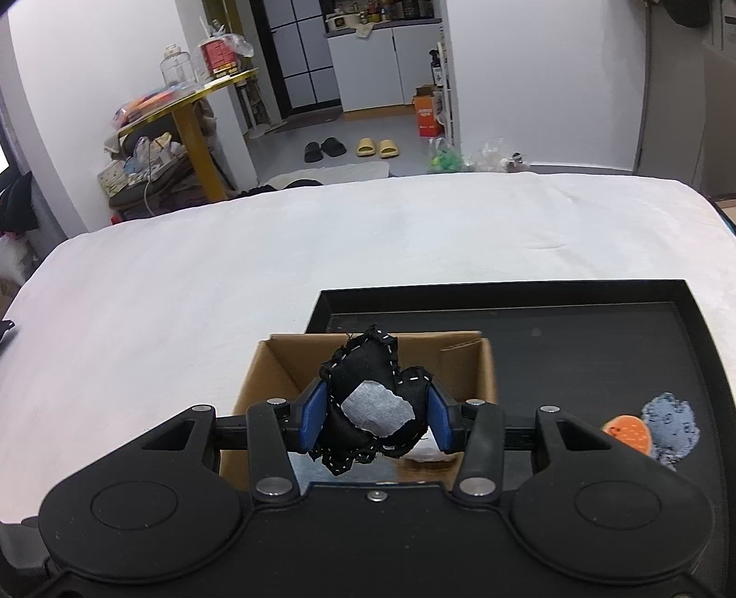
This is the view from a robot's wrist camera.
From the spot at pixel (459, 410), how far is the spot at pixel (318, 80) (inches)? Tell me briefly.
Straight line: 126.0 inches.
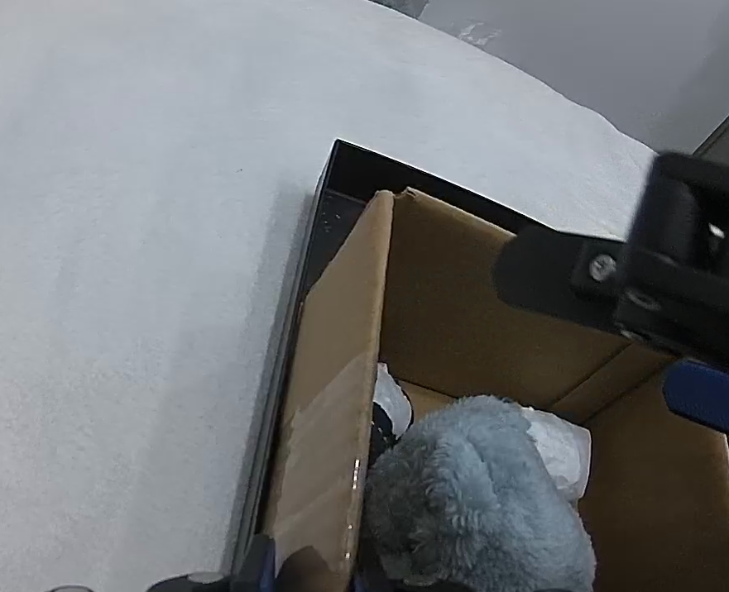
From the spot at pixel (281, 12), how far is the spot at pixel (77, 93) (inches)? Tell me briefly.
Straight line: 8.6 inches.
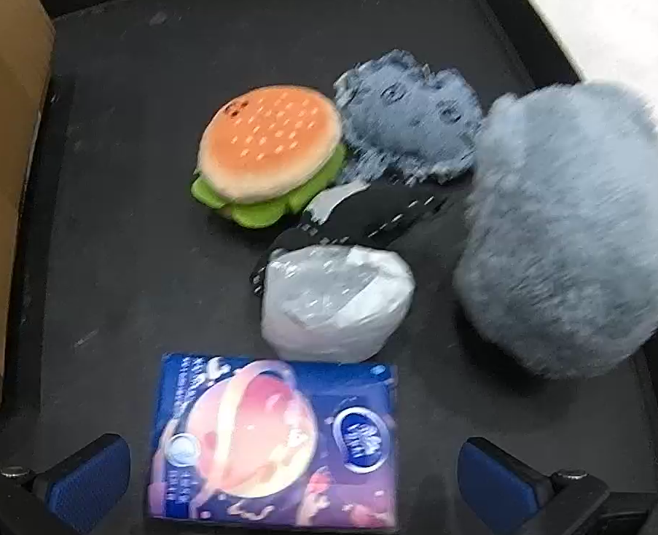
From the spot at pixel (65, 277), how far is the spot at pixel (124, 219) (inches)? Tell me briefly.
Straight line: 1.3 inches.
